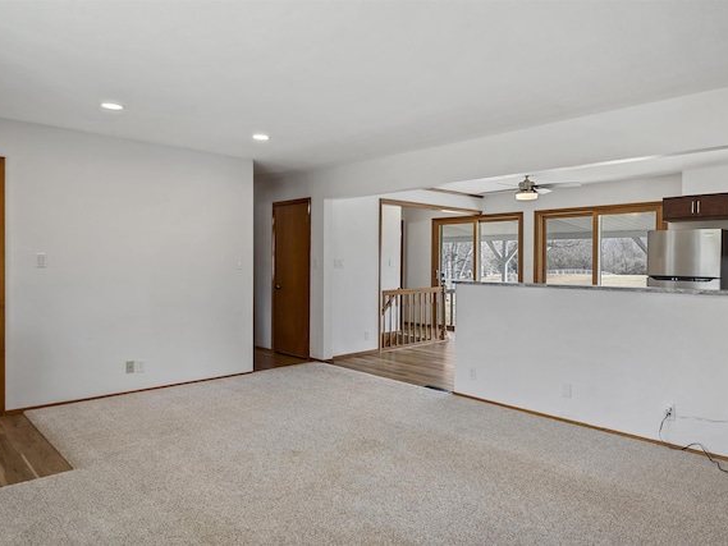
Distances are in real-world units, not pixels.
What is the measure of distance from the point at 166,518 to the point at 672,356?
3406 millimetres

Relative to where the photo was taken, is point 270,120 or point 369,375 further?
point 369,375

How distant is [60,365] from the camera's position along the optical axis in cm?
447

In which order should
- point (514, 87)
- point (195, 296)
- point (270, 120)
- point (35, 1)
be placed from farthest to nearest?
point (195, 296) > point (270, 120) > point (514, 87) > point (35, 1)

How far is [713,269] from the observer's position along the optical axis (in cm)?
533

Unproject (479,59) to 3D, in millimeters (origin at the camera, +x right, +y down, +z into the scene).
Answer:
(668, -1238, 2851)

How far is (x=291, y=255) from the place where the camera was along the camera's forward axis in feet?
22.3

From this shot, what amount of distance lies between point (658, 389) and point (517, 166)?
6.84 feet

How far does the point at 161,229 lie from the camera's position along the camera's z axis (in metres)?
5.07

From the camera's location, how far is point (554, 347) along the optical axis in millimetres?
4141

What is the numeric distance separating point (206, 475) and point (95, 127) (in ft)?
10.5

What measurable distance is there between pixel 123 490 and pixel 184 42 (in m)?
2.48

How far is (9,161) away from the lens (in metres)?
4.19

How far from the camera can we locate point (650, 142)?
3533 millimetres

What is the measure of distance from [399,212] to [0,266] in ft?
17.5

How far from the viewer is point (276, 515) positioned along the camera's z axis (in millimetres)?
2503

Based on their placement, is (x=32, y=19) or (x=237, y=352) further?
(x=237, y=352)

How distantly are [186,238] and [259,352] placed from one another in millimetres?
2433

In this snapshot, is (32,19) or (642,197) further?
(642,197)

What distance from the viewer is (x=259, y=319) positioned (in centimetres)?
749

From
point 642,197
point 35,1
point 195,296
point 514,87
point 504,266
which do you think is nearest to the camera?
point 35,1

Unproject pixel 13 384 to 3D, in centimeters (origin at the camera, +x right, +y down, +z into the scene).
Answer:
(-295, 94, 423)

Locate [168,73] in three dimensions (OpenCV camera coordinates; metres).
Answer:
(-1.22, -1.25, 3.12)
